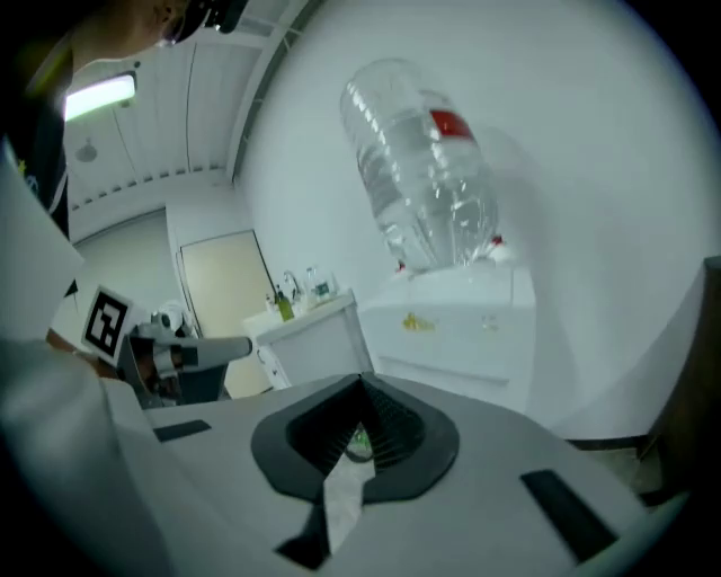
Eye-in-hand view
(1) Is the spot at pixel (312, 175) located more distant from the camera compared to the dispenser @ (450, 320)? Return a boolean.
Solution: True
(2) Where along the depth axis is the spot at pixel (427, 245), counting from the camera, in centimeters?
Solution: 29.6 centimeters
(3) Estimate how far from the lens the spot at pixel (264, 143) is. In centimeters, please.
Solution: 116.3 centimeters
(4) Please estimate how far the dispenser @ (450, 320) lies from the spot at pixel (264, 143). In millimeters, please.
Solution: 1949 millimeters
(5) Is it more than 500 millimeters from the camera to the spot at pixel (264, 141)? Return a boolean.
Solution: True
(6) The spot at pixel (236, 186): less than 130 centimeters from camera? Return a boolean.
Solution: False
